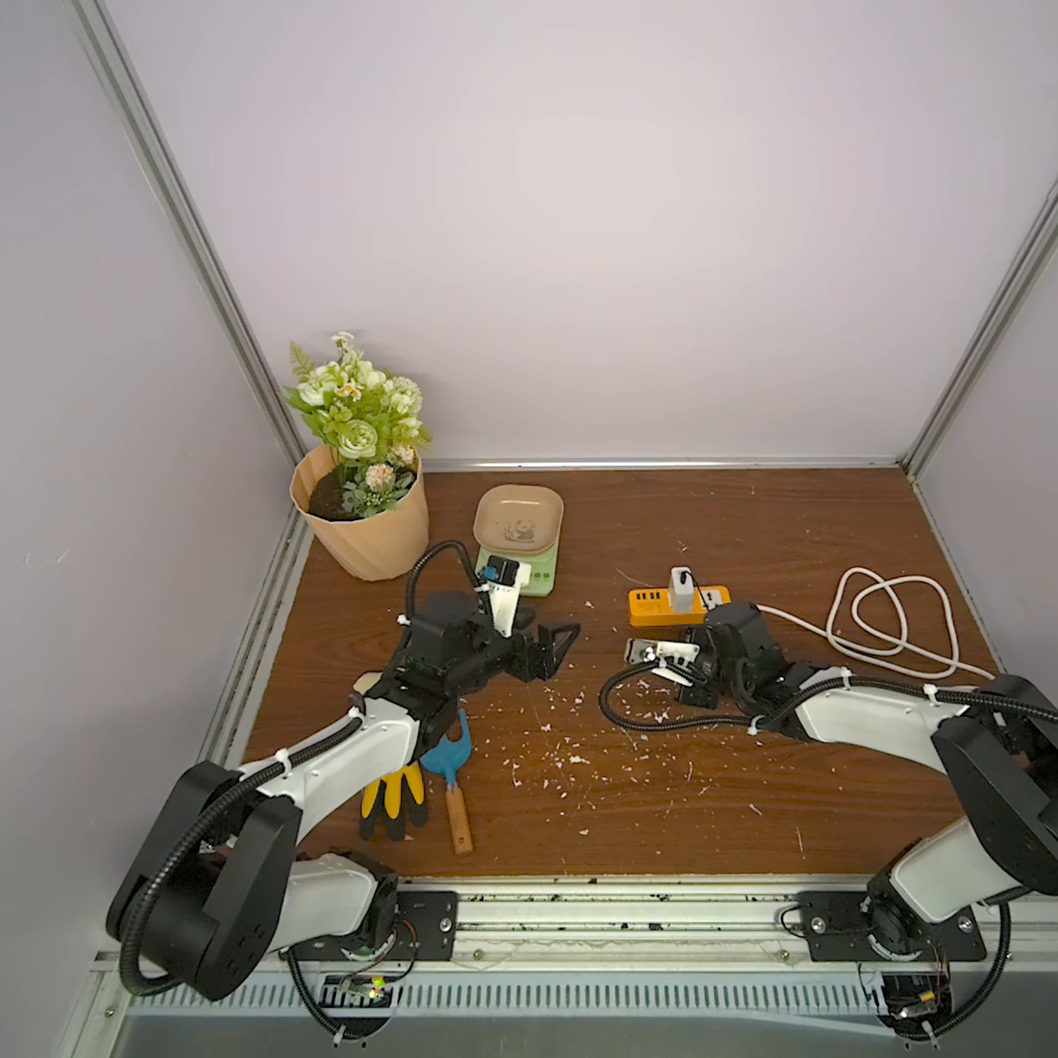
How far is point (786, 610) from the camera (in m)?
1.012
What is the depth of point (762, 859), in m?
0.803
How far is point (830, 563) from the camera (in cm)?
109.1
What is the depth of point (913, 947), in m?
0.669
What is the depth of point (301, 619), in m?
1.043
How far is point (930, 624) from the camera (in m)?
1.008
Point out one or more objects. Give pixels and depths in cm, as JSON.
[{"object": "beige panda bowl", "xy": [510, 519], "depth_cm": 110.3}, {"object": "green white artificial flowers", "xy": [369, 422], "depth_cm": 91.8}, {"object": "beige flower pot", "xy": [371, 513], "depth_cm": 92.1}]
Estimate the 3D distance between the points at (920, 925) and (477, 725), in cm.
56.5
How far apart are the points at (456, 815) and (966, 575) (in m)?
0.938
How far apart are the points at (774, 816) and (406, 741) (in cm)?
50.8
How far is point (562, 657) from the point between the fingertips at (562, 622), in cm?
7.3
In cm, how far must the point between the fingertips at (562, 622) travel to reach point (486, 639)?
12.8
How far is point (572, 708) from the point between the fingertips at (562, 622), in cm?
15.6
